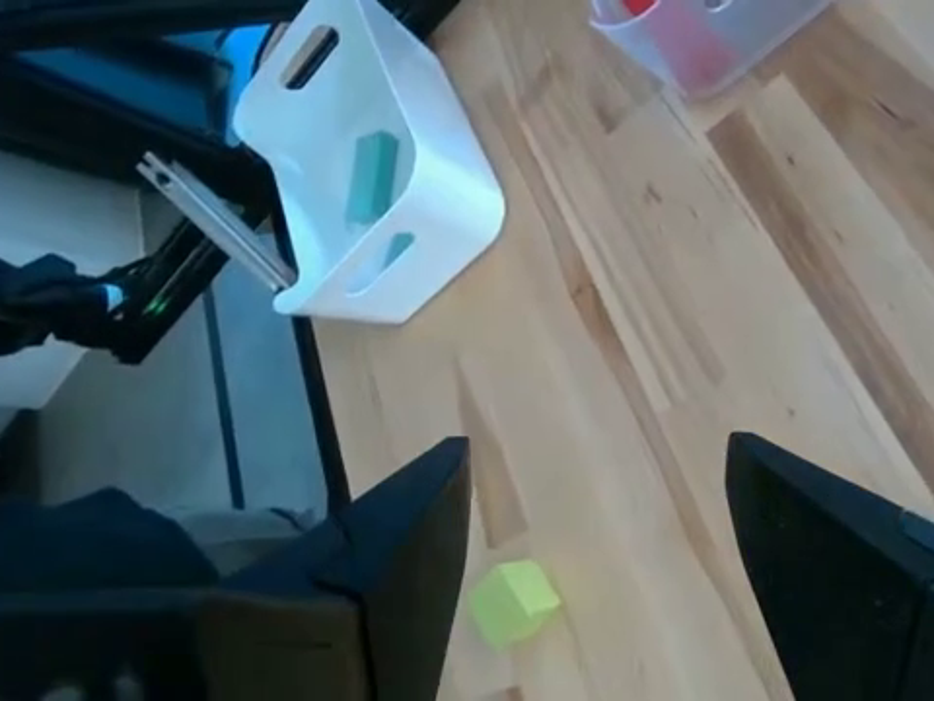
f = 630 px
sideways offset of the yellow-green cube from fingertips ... 2.5 centimetres to the left
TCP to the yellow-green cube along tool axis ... 14.6 centimetres
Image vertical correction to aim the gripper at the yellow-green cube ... down
